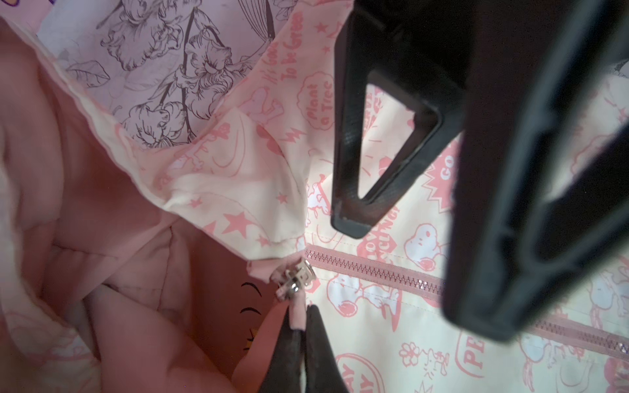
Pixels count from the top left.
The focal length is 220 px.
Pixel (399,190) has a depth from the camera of 95 mm.
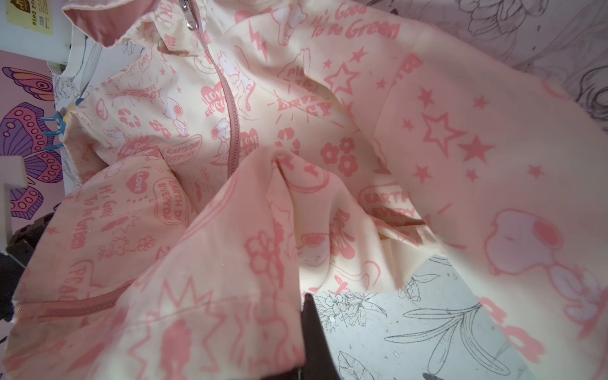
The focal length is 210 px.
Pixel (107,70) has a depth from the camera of 377 mm.
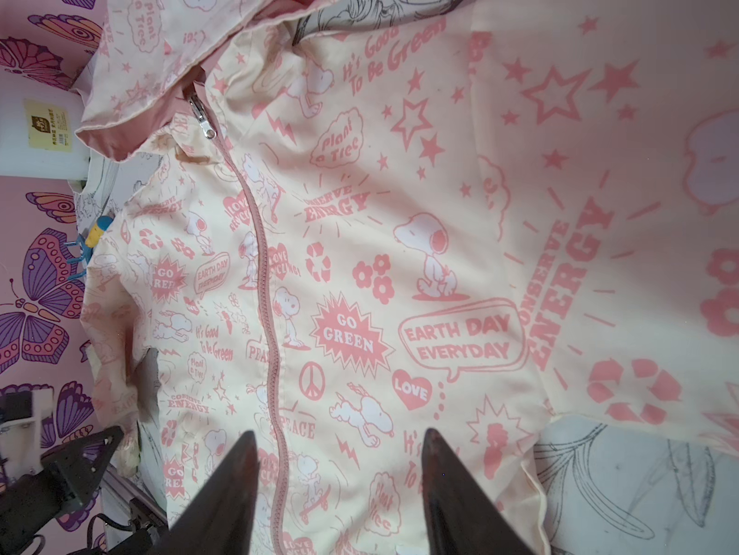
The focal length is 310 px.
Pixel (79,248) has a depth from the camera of 645 mm.
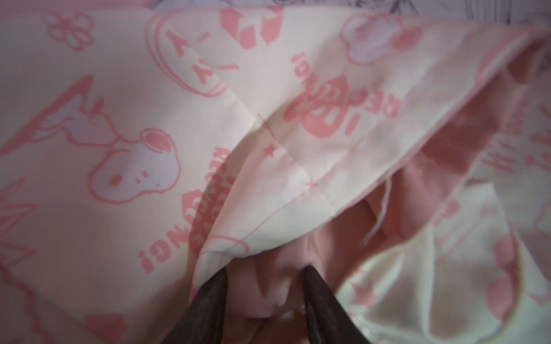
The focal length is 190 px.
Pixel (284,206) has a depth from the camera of 91 mm.
